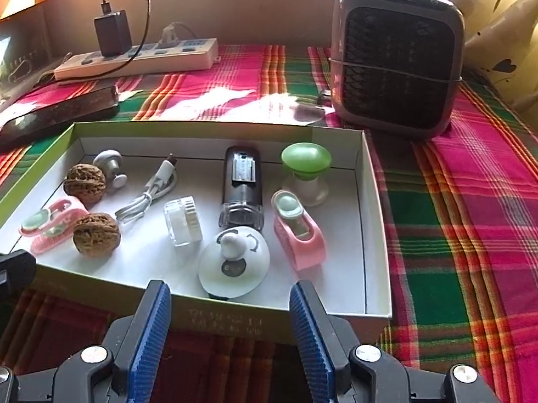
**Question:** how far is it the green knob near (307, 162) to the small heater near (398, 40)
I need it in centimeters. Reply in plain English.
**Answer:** Roughly 13.7 cm.

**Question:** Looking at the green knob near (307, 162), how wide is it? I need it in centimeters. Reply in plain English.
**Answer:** That'd be about 3.1 cm.

